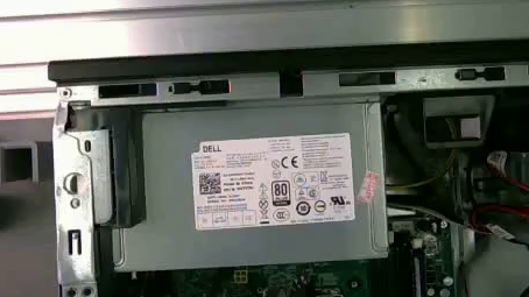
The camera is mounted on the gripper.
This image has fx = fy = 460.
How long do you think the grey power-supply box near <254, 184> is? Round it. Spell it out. Eleven centimetres.
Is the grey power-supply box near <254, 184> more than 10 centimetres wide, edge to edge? No.
